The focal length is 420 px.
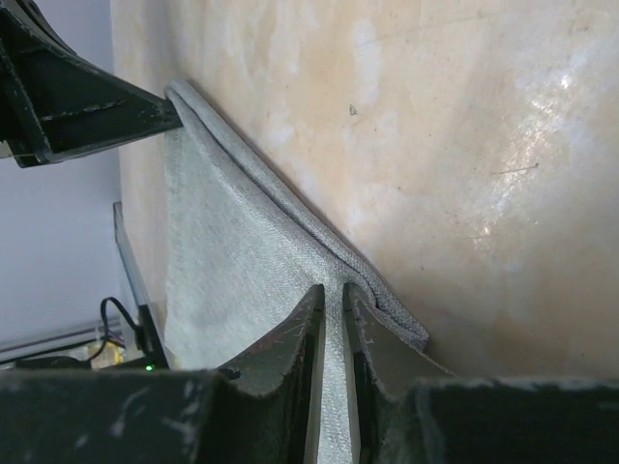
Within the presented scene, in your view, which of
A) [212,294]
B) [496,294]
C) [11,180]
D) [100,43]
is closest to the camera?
[496,294]

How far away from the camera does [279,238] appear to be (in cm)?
18.3

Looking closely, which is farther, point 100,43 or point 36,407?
point 100,43

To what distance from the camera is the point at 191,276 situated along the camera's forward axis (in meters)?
0.321

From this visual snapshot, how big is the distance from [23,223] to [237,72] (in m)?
0.593

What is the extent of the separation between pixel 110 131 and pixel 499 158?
0.254 meters

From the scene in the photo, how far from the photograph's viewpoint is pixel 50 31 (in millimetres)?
280

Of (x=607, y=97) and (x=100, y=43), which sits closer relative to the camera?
(x=607, y=97)

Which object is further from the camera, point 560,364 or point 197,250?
point 197,250

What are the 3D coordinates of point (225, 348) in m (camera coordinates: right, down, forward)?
(-0.054, 0.076, 0.277)

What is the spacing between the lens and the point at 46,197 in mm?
646

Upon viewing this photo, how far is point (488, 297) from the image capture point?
100 mm

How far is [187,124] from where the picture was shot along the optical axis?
0.852 ft

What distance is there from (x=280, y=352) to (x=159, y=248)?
1.298 feet

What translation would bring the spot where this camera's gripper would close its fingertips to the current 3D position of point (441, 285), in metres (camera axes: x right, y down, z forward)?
(0.027, -0.007, -0.035)

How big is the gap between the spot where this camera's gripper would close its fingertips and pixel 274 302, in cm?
6.3

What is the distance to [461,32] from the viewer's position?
9.5 cm

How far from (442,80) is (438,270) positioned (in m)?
0.050

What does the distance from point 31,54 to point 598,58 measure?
28.7 centimetres

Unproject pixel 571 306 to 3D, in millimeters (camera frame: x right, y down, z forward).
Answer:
(54, 16, 82)

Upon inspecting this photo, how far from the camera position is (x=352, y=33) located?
130mm

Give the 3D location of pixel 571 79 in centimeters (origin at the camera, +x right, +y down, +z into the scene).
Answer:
(5.0, -2.9, 7.6)

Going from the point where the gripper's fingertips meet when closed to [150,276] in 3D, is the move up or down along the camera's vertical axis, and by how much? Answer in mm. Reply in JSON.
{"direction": "down", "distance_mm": 34}

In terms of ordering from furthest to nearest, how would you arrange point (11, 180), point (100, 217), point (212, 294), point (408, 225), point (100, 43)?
point (100, 217) → point (11, 180) → point (100, 43) → point (212, 294) → point (408, 225)

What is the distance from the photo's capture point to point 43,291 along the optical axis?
2.443 ft

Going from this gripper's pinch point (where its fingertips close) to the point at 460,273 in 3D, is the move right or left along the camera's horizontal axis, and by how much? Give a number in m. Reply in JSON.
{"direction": "right", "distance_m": 0.030}

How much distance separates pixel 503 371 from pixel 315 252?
79 millimetres
